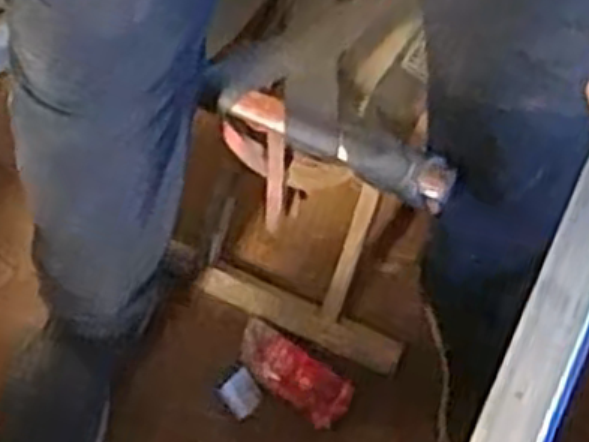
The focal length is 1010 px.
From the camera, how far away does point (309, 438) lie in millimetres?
1028

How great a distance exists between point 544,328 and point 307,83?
0.50 metres

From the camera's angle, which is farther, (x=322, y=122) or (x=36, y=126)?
(x=322, y=122)

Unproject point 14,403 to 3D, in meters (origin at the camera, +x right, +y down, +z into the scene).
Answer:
(-0.278, 0.181, 0.991)

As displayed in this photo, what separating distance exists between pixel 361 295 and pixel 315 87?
304 mm

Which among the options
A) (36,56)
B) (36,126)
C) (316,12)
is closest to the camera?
(36,56)

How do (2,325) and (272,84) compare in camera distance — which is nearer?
(272,84)

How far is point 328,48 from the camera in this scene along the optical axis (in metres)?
0.92

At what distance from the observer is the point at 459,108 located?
858mm

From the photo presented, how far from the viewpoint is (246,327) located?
3.531 feet

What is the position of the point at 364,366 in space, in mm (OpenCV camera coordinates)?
(72, 151, 1074)

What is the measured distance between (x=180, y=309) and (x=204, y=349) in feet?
0.17

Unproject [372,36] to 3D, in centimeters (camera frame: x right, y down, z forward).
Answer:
(7.3, -17.2, 94.1)

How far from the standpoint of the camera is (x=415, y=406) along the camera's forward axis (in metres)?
1.04

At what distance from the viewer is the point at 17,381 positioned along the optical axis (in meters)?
1.00

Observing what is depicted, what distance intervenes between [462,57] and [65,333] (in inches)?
19.71

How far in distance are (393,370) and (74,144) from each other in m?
0.46

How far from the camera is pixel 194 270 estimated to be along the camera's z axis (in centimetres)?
109.7

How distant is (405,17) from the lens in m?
0.95

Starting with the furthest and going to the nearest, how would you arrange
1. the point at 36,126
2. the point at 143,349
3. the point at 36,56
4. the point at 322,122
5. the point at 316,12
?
the point at 143,349 > the point at 316,12 > the point at 322,122 > the point at 36,126 > the point at 36,56

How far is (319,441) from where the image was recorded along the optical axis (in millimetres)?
1027

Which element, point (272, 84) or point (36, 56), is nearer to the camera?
point (36, 56)

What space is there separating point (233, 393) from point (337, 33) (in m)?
0.38
